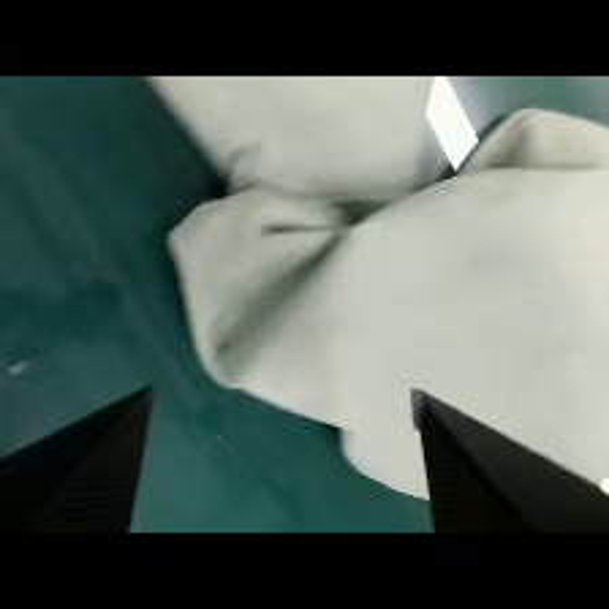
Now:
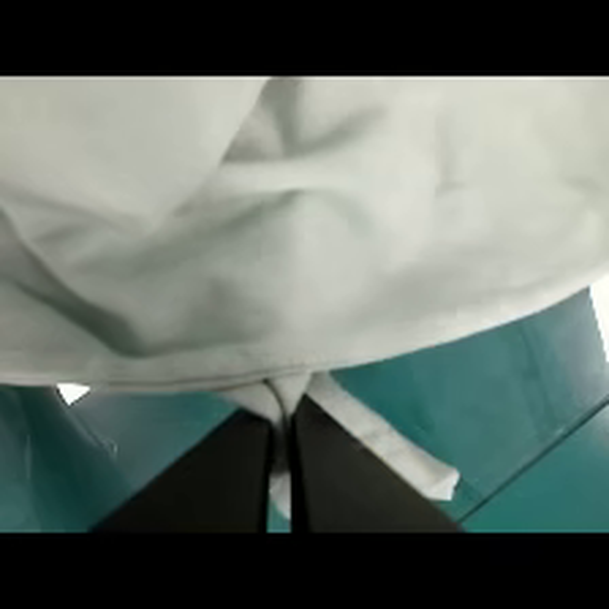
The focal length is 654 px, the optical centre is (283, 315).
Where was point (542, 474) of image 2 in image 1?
out of view
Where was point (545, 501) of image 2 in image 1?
out of view
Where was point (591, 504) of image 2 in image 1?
out of view
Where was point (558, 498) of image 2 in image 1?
out of view
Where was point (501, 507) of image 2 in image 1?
out of view
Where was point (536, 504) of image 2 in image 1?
out of view
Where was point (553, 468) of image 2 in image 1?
out of view
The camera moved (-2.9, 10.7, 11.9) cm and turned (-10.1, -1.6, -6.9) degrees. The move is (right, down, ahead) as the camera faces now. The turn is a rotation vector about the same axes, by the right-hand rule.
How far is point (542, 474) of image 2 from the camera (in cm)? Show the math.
Same point in image 1: out of view, so can't triangulate
Depth ≈ 38.8 cm
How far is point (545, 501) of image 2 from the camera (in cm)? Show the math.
Same point in image 1: out of view, so can't triangulate
Depth ≈ 39.4 cm
